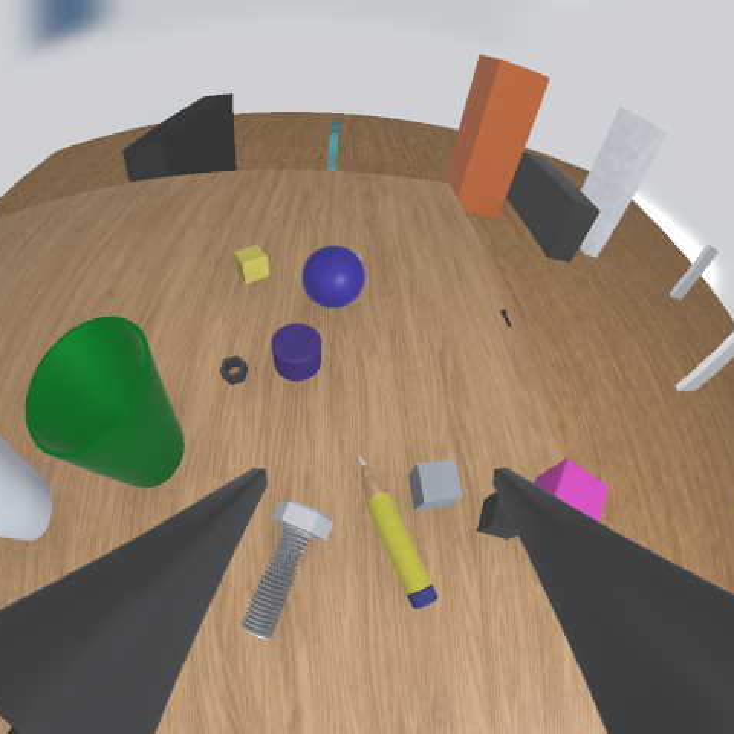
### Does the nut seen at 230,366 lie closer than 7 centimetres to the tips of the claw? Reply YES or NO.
NO

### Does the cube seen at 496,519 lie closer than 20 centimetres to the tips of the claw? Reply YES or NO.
YES

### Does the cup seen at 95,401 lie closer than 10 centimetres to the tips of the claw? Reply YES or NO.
NO

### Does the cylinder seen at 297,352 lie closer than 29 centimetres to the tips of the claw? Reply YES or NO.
YES

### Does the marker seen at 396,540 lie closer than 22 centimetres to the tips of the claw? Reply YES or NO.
YES

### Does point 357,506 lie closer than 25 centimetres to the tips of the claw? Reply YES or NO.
YES

